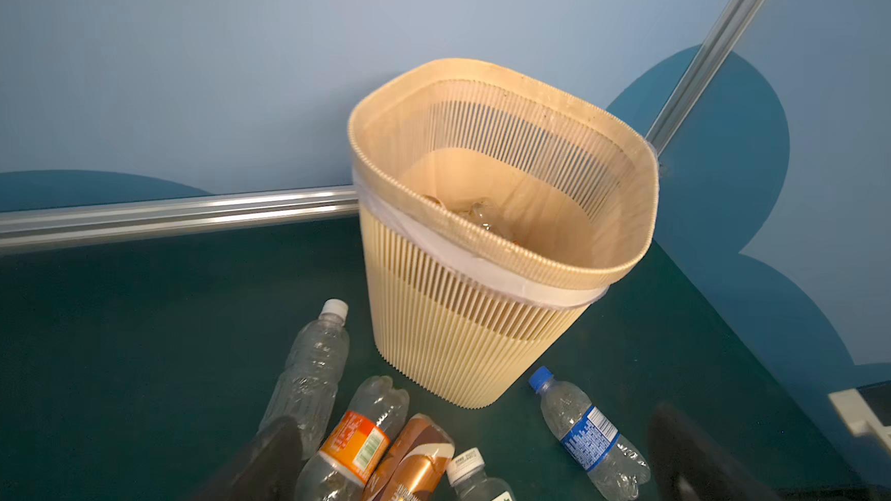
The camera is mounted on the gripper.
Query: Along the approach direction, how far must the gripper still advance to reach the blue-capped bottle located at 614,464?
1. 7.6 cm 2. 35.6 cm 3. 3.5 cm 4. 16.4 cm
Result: 4.
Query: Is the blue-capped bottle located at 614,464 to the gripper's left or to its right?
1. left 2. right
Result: 2.
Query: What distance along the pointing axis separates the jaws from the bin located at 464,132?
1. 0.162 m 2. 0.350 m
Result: 2.
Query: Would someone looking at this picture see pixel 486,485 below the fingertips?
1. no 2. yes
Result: 2.
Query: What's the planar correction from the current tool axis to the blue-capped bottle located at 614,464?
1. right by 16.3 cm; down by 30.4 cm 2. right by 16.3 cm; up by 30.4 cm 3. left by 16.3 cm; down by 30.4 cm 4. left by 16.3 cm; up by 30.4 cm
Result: 1.
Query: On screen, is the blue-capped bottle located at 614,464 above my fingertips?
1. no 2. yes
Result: 1.
